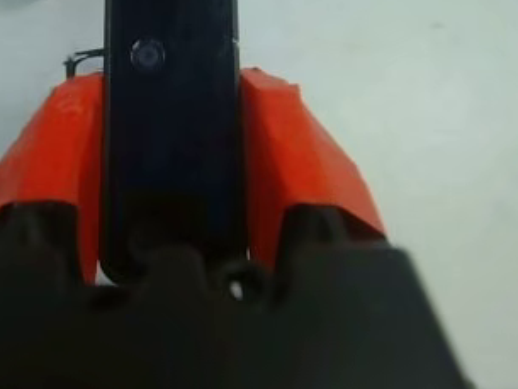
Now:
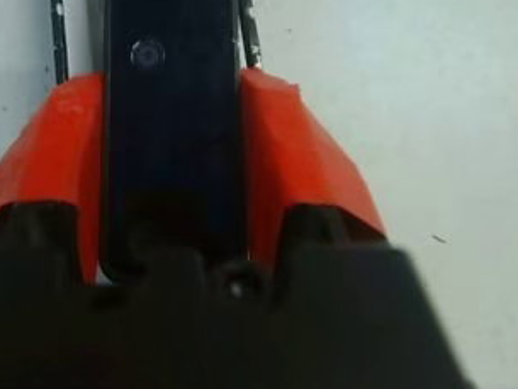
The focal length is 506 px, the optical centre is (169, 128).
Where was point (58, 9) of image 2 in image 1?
hidden
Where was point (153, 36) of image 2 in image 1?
moved
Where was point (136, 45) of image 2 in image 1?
moved
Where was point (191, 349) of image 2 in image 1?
on the gripper
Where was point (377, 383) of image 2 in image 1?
on the gripper
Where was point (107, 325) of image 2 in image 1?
on the gripper
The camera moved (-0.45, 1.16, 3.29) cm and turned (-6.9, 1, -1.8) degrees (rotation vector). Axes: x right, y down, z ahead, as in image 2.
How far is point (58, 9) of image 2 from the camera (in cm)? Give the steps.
Same point in image 1: hidden, so can't triangulate
Depth by eye ≈ 11.4 cm
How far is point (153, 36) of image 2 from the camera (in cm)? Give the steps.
Same point in image 1: it moved, so can't triangulate
Depth by eye ≈ 10.8 cm
